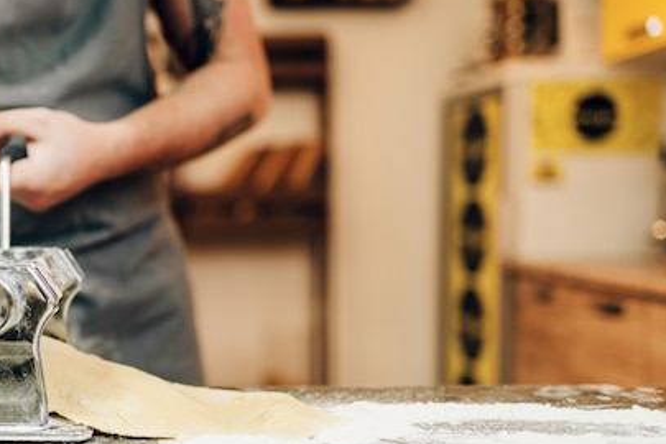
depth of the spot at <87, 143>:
140 centimetres.
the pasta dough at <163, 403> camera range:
114 centimetres.
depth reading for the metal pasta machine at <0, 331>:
106 centimetres.
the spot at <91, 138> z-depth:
140 centimetres.
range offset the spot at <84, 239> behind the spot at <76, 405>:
40 centimetres.
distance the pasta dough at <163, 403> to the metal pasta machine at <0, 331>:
15 centimetres.
